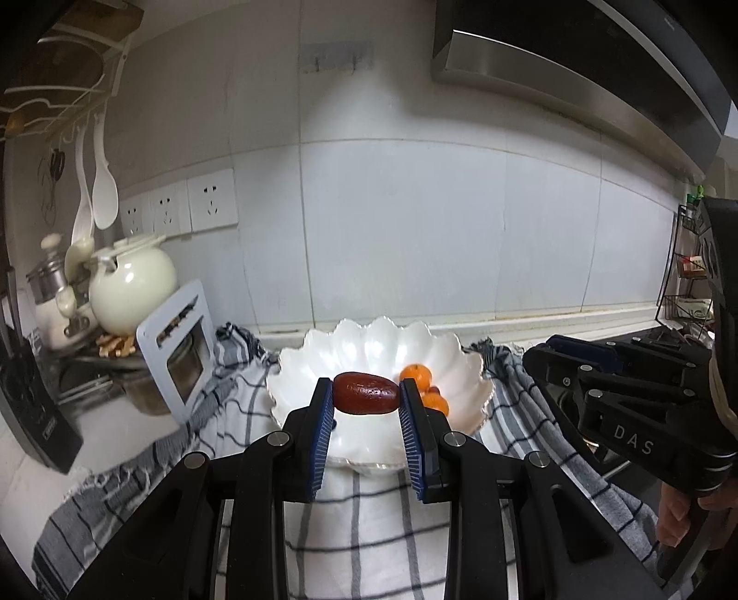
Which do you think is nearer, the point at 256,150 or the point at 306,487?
the point at 306,487

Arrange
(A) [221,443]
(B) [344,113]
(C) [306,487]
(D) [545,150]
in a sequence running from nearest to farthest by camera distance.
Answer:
(C) [306,487]
(A) [221,443]
(B) [344,113]
(D) [545,150]

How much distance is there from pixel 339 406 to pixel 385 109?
0.41 m

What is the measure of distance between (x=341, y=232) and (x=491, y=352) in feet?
0.99

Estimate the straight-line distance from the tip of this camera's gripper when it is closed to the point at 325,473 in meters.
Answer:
0.22

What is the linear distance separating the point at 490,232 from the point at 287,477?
475mm

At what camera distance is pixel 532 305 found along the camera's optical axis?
508 millimetres

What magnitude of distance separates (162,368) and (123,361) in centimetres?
6.8

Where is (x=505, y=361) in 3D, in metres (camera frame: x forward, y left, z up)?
(0.406, -0.221, -0.076)

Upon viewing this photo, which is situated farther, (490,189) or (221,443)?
(490,189)

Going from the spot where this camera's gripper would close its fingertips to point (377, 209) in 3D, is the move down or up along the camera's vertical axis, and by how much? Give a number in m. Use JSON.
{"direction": "up", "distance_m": 0.193}

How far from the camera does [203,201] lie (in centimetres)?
37.4

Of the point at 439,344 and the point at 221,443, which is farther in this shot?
the point at 439,344

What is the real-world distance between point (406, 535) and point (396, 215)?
0.42 metres

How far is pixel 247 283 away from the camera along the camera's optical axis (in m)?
0.45

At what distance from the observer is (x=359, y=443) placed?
12.58 inches

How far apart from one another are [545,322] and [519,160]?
0.33 m

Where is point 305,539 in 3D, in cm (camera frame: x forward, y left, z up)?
(20.8, 5.9, -22.1)

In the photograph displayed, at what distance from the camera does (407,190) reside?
0.40 m

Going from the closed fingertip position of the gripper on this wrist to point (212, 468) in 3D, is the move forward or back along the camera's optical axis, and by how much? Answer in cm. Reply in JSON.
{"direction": "back", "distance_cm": 6.7}

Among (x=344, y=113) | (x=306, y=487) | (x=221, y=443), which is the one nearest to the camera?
(x=306, y=487)

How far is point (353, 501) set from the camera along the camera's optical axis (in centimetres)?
25.1

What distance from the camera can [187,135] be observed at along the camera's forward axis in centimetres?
32.2

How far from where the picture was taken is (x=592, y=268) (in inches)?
18.84

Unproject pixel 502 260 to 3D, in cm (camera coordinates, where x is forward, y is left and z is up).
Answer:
(46.1, -24.5, 9.5)

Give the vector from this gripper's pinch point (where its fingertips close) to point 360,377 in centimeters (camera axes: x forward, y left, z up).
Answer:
(-0.9, 0.2, 0.7)

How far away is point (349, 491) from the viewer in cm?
26.3
